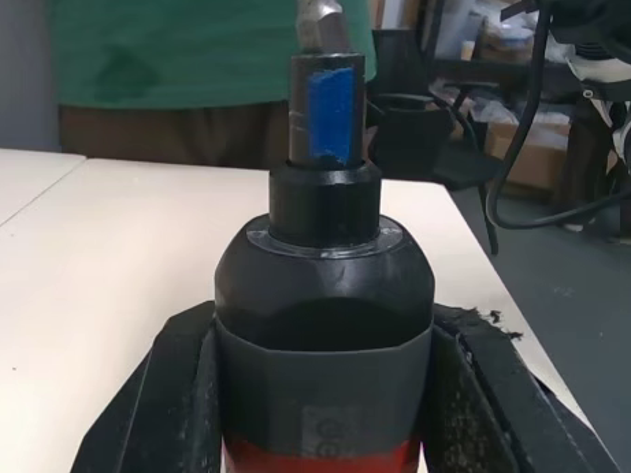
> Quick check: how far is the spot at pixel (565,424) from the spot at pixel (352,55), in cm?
5.2 cm
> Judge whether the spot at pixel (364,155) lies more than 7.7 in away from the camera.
no
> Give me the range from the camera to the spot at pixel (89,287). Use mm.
345 mm
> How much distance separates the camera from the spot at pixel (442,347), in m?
0.078 m
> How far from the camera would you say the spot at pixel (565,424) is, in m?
0.063 m
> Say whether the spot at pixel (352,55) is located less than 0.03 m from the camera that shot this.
no
